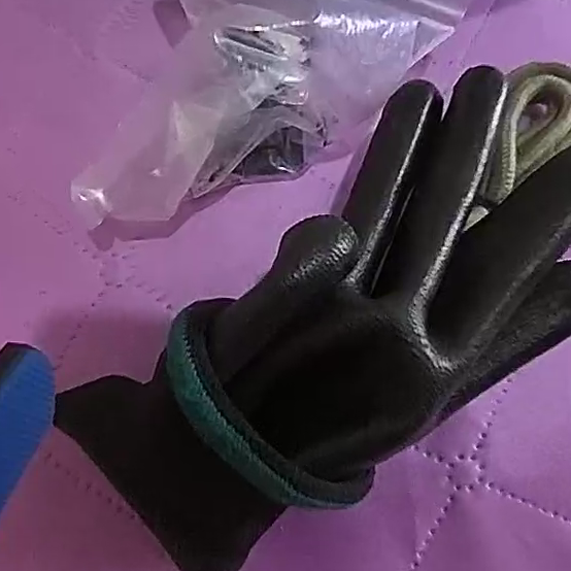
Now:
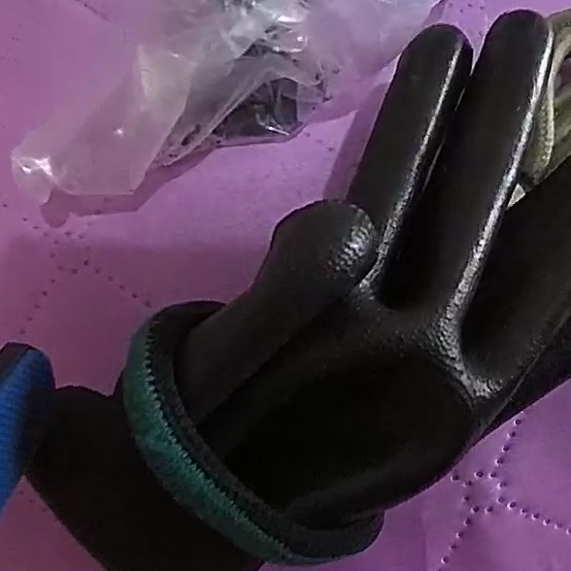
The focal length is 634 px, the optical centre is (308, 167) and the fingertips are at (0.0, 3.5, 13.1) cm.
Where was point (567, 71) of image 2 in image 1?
[532, 114]
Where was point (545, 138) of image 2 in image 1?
[507, 170]
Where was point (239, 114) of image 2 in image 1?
[255, 156]
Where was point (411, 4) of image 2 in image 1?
[391, 65]
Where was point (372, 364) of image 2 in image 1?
[356, 342]
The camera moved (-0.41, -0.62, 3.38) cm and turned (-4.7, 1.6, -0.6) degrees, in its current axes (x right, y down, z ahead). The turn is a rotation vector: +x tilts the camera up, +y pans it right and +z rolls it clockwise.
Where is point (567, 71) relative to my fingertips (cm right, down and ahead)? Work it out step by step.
In image 1: (532, 114)
Lens distortion: too large to triangulate
Estimated depth ≈ 16.3 cm
Right of the camera ≈ 7.1 cm
Down from the camera ≈ -2.6 cm
From the fingertips = (right, down, depth) - fingertips = (7.1, -2.6, 16.3) - (0.0, 3.5, 13.1) = (7.1, -6.1, 3.2) cm
Between the fingers? no
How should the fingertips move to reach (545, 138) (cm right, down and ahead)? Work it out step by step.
In image 1: (507, 170)
Lens distortion: large, but it mostly cancels out here
Corrected for the turn = (507, 170) rotated by (4.7, -1.6, 0.6) degrees = (488, 120)
Disparity in x = 488 - 545 = -57 px
Pixels from centre = 488 - 308 = 180 px
Depth = (focal length × move right - pixels from centre × move ahead) / disparity = (634 × (-0.41) - 180 × 3.38) / (-57) = (-259.94 - 608.4) / (-57) = -868.34 / (-57) = 15.2 cm
Right of the camera ≈ 6.0 cm
Down from the camera ≈ -0.7 cm
From the fingertips = (right, down, depth) - fingertips = (6.0, -0.7, 15.2) - (0.0, 3.5, 13.1) = (6.0, -4.2, 2.1) cm
Between the fingers? no
